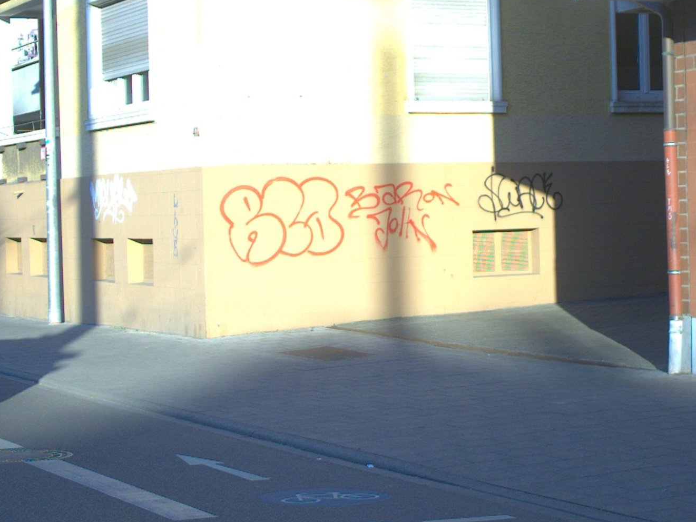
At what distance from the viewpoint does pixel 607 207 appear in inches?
956

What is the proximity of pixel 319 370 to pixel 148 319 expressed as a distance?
6.93m

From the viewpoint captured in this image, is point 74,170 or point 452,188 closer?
point 452,188

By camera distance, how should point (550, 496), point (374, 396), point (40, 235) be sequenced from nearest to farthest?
point (550, 496)
point (374, 396)
point (40, 235)

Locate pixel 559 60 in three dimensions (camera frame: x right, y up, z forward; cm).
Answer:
(281, 265, 2399)

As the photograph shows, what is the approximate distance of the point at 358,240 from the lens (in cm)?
2275

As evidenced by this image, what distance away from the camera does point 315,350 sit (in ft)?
65.6

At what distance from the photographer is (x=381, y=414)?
47.0ft

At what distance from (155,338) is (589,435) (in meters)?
10.8

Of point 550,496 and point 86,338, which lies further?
point 86,338

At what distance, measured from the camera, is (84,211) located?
26.9 metres

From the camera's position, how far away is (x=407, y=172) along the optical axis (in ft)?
75.4

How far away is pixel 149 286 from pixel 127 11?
13.2 feet

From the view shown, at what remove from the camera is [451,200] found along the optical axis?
23308 mm

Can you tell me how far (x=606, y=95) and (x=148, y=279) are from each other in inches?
262

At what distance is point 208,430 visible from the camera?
13.9 metres

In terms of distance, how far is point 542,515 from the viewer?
9630 millimetres

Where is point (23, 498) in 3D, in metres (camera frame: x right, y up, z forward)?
(-1.88, -1.37, 10.44)

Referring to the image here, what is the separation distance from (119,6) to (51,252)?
4.83m

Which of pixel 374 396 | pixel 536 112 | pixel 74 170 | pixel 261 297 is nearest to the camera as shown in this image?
pixel 374 396

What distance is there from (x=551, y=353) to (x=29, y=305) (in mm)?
13659

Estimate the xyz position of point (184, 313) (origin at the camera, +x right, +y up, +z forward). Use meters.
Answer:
(-2.10, -0.67, 23.15)
